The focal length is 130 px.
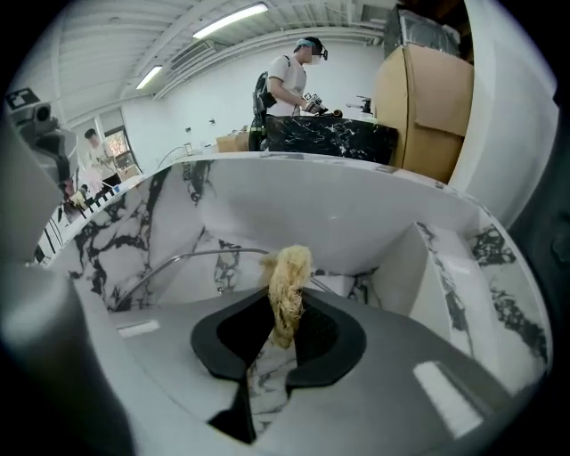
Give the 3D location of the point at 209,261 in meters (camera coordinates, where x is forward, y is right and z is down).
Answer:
(0.224, -0.136, 0.071)

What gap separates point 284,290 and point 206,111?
4.58 meters

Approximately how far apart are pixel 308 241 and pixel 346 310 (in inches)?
4.75

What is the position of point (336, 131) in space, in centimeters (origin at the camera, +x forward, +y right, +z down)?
(42.7, 19.7, -34.3)

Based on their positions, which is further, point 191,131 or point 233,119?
point 191,131

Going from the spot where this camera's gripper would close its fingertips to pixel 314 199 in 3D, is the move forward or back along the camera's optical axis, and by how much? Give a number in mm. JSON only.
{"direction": "forward", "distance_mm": 28}

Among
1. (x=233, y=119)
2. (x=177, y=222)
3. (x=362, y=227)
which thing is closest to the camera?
(x=362, y=227)

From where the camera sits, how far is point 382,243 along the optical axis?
0.14 metres

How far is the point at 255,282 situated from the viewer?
0.20 meters

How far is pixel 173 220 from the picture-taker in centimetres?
18.1

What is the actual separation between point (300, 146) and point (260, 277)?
519 millimetres

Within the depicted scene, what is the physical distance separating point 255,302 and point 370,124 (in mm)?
596

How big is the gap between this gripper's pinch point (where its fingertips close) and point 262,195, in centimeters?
9.8

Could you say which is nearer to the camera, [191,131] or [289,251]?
[289,251]

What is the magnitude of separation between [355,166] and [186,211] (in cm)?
25.2

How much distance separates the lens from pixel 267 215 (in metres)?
0.17

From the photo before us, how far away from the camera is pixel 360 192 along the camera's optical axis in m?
0.11

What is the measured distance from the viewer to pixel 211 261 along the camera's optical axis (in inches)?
8.83

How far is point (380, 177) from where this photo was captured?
0.324 ft

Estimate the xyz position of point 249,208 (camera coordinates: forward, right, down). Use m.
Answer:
(0.174, -0.045, -0.019)

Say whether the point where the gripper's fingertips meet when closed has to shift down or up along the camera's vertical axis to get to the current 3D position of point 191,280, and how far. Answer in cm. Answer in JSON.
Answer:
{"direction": "down", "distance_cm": 4.6}

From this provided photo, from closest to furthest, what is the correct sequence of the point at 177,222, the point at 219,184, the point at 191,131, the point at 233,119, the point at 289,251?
the point at 289,251
the point at 219,184
the point at 177,222
the point at 233,119
the point at 191,131

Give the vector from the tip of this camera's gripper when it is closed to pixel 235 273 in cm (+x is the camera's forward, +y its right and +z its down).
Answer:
(10.2, -7.3, 3.2)

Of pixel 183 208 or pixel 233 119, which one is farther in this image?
pixel 233 119

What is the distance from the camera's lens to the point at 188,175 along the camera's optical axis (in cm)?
17.3

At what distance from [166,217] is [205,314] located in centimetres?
19.2

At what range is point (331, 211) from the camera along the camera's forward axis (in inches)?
5.42
